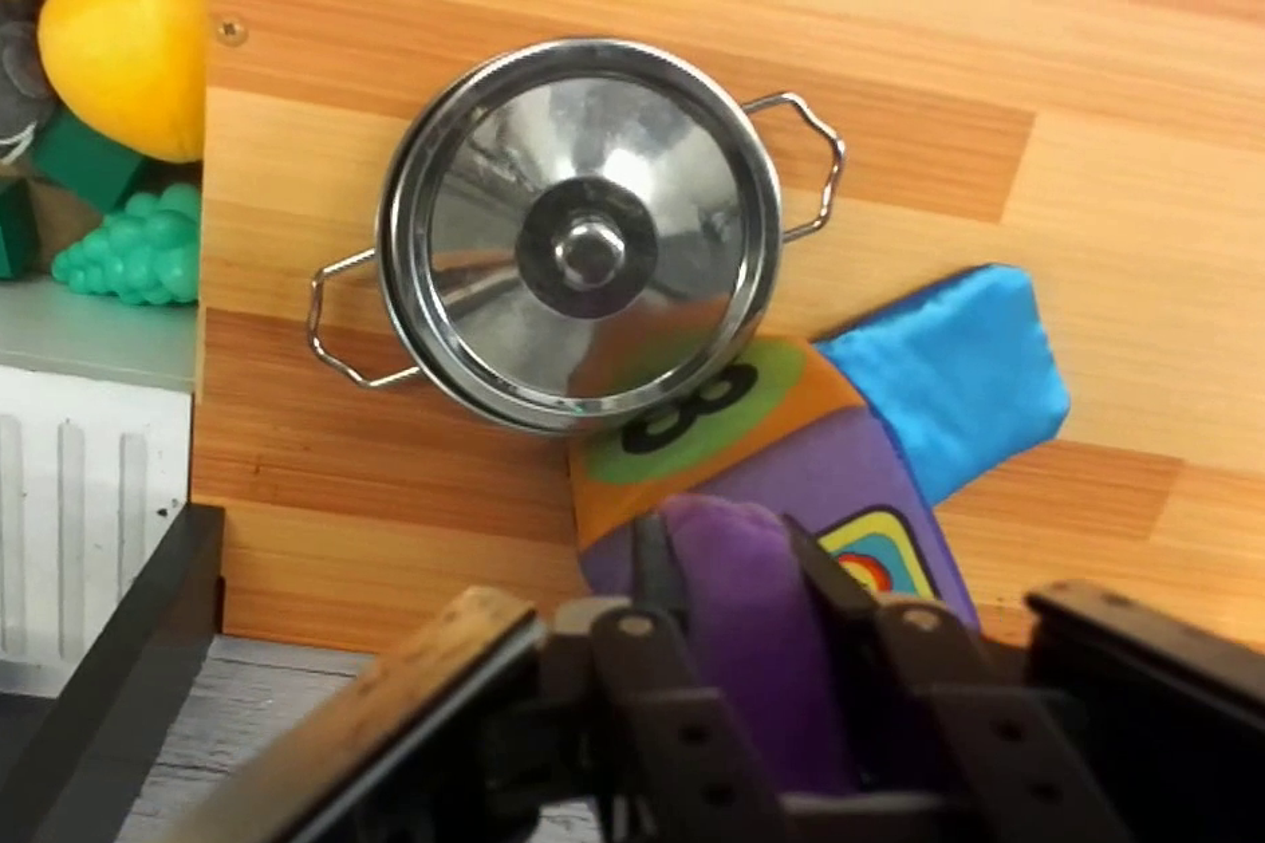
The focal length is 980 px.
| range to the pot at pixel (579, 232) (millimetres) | 251 |
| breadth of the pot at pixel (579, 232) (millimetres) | 104 |
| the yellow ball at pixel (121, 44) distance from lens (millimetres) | 290 |
